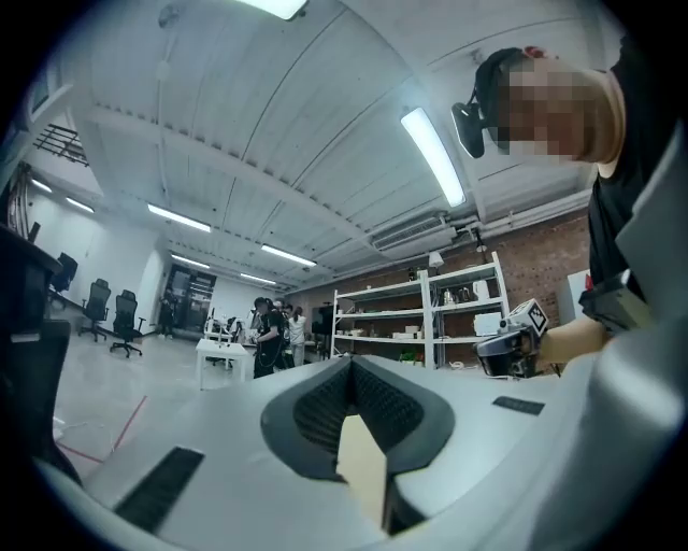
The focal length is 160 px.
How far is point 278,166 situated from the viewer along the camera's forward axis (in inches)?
66.44

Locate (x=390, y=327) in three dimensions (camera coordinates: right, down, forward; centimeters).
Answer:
(89.8, 112.4, 308.4)

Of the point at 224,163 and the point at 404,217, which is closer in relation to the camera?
the point at 224,163

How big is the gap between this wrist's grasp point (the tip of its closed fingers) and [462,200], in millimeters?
2108

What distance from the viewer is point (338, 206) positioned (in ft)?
7.741

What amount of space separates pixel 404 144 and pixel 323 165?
0.938m

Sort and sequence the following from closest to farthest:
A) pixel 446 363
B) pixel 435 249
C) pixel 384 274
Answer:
pixel 446 363, pixel 435 249, pixel 384 274

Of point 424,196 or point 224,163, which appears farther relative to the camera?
point 424,196

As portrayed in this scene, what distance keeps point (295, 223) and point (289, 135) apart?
1.599 m

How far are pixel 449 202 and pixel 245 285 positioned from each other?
6.348 m

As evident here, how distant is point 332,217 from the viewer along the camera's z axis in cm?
246.9

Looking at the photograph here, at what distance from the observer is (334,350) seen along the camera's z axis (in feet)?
10.898

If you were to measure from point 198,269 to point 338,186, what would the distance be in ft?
18.922

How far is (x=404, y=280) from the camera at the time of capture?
3212mm

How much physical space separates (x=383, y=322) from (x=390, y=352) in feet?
2.049

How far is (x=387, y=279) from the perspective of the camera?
353.2 centimetres

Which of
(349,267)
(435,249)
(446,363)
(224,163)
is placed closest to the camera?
(224,163)

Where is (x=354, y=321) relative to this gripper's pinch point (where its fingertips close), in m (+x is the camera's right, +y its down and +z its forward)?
(0.194, 1.144, 3.694)

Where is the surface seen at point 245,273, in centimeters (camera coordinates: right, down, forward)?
(-327.1, 7.6, 481.3)

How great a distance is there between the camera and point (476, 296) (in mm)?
1739

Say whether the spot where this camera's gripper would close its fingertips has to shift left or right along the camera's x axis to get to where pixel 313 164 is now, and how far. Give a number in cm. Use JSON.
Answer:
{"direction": "left", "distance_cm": 38.7}

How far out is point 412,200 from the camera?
2.140 metres

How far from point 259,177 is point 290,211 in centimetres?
83.1

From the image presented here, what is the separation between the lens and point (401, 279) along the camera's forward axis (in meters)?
3.273

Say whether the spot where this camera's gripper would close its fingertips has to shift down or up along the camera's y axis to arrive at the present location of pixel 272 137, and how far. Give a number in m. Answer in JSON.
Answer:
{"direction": "up", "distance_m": 1.471}

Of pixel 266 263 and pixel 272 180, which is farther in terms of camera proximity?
pixel 266 263

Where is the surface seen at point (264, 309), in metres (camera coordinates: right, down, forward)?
(-1.138, 0.534, 2.116)
